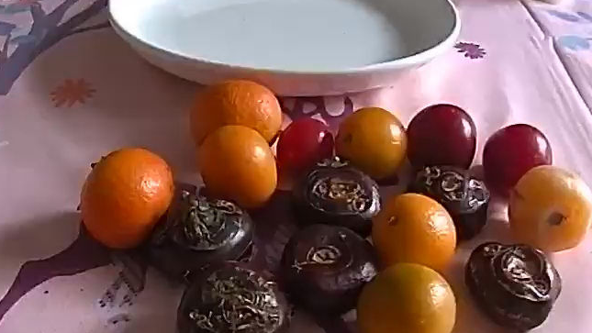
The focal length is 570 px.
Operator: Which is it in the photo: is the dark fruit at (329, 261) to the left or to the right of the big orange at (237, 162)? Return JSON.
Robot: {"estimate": "right"}
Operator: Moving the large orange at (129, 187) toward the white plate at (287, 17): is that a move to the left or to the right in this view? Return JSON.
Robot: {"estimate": "right"}
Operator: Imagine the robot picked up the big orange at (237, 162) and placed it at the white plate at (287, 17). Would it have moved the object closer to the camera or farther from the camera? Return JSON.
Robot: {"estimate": "farther"}
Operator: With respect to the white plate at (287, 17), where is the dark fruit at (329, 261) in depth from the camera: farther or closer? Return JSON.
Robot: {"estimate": "closer"}
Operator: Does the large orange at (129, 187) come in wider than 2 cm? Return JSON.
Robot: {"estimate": true}
